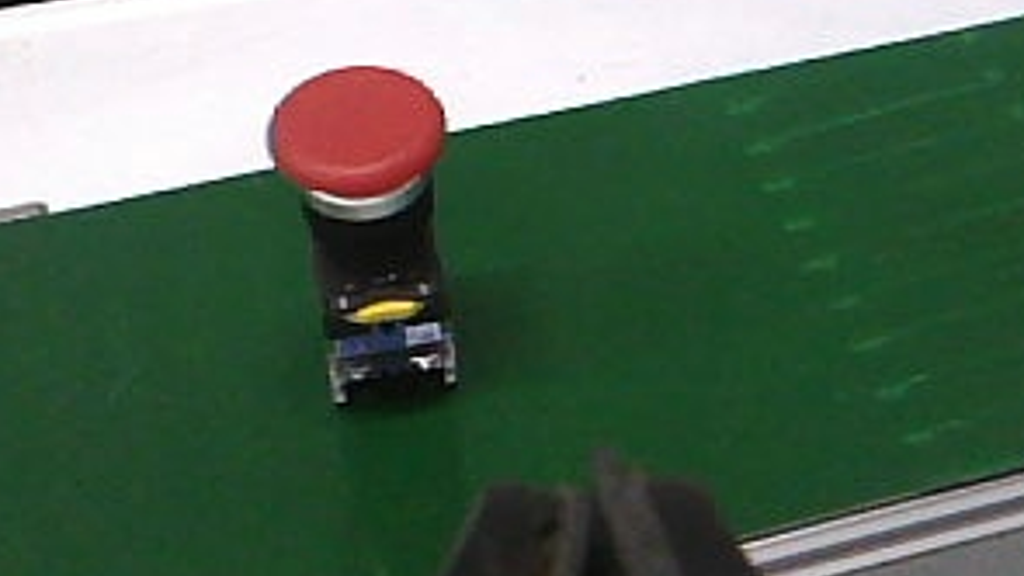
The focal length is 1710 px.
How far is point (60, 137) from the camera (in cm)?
57.1
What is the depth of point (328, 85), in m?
0.370
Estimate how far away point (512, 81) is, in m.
0.593
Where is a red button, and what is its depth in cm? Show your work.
Pixel: (355, 133)
Edge pixels: (272, 131), (442, 131)
Span in pixels = 442 - 272 = 170 px
Actual span ≈ 3.6 cm
Depth = focal length · actual span / span in pixels = 1710 · 3.6 / 170 = 36.2 cm
